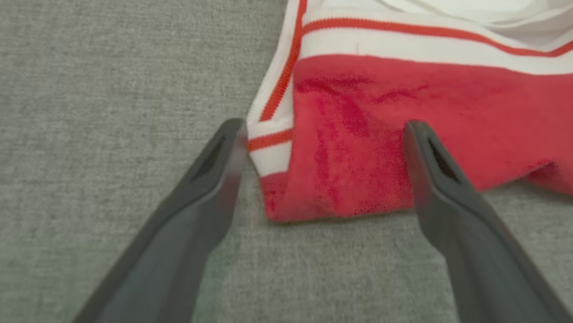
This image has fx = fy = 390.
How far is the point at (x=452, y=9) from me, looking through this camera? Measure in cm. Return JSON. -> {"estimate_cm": 14.2}
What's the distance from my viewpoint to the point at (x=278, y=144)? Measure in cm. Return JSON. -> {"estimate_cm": 11.2}
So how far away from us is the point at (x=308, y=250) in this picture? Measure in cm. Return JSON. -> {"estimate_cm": 10.5}
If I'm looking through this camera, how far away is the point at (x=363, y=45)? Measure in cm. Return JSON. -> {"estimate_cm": 10.9}
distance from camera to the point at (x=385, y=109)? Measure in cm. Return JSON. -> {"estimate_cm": 11.2}
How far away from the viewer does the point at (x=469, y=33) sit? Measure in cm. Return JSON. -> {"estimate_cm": 11.7}
